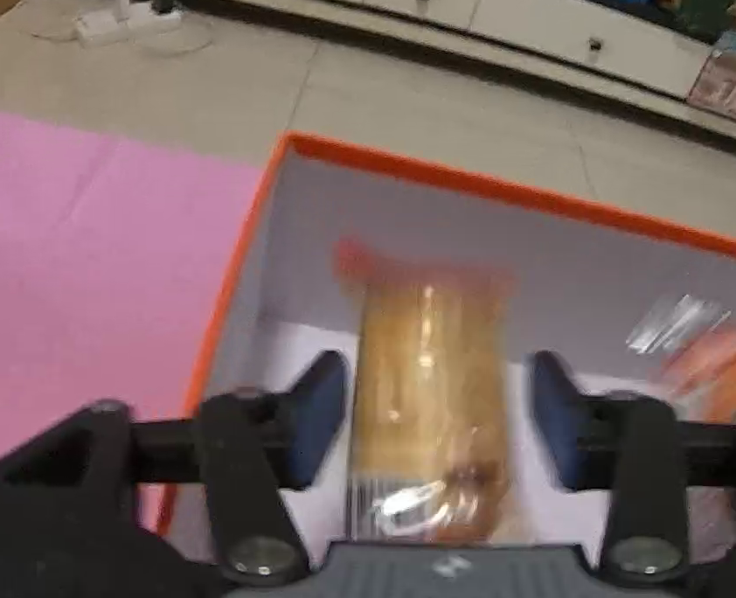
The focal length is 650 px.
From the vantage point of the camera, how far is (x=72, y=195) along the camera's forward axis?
0.328 metres

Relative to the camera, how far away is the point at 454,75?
1411 mm

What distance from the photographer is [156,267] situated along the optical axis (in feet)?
1.017

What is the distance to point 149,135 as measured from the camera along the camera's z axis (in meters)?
1.046

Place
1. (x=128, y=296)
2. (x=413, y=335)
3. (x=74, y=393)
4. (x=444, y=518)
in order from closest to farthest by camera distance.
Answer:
(x=444, y=518), (x=413, y=335), (x=74, y=393), (x=128, y=296)

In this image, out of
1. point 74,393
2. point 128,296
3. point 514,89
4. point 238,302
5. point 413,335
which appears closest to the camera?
point 413,335

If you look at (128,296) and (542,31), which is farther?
(542,31)

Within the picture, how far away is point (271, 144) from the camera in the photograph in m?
1.103

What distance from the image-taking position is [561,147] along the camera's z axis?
1.308 m

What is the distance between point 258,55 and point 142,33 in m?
0.261

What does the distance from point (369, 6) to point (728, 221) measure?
0.931 m

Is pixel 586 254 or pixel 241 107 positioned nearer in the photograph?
pixel 586 254

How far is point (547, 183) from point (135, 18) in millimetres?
927

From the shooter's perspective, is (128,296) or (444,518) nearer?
(444,518)

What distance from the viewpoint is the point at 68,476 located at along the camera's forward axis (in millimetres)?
89

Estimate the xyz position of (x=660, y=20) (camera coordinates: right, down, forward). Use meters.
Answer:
(0.648, -0.616, 1.255)

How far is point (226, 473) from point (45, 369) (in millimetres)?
212

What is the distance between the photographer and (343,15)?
132.7 cm

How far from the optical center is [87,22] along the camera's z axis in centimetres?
119.3

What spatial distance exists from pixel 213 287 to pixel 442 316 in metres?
0.183

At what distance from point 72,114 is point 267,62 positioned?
0.435 metres

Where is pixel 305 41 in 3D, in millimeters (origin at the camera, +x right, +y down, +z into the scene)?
(-151, -568, 1375)

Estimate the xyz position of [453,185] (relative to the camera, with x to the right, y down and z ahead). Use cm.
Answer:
(3.2, -4.2, 23.9)
